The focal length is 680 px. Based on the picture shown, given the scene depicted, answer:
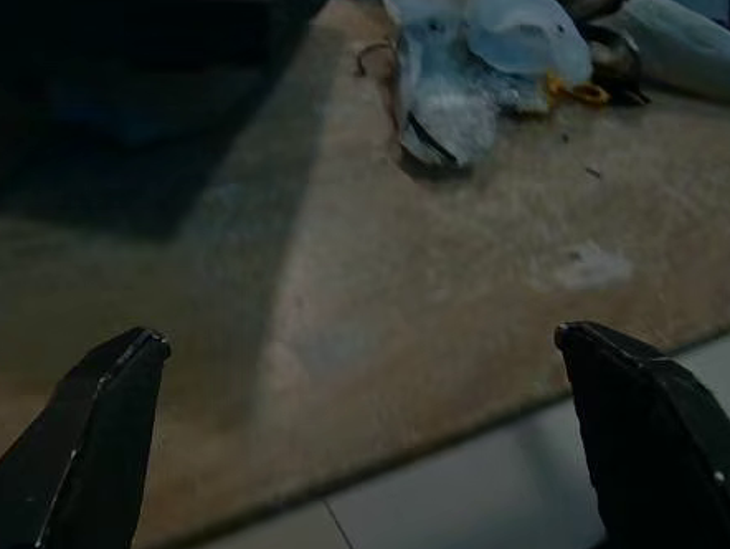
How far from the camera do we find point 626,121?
0.334 meters

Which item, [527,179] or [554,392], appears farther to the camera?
[527,179]

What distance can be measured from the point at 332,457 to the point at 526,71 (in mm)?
217

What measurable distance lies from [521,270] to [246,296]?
9.2 cm

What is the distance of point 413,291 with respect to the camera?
214mm

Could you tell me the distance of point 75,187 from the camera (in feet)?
0.759

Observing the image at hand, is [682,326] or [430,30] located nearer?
[682,326]

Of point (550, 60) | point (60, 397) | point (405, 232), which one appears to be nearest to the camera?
point (60, 397)

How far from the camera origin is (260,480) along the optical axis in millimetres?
155

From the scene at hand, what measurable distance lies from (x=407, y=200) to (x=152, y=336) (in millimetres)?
163

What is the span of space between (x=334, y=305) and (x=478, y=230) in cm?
6.8

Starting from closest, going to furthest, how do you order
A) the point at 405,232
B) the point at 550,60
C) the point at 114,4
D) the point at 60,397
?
the point at 60,397
the point at 114,4
the point at 405,232
the point at 550,60

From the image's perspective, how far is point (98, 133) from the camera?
10.24 inches

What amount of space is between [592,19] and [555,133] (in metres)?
0.117

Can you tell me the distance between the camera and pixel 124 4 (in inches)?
7.13

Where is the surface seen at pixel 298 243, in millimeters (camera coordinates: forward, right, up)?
(225, -22, 10)

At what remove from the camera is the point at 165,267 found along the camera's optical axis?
207 millimetres

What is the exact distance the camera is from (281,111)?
296 millimetres

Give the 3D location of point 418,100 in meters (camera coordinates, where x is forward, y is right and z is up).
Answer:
(0.297, 0.023, 0.076)

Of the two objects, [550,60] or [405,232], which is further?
[550,60]

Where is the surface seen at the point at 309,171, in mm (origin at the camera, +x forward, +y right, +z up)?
(261, -22, 40)

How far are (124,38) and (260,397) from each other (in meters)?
0.107

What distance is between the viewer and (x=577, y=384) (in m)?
0.109
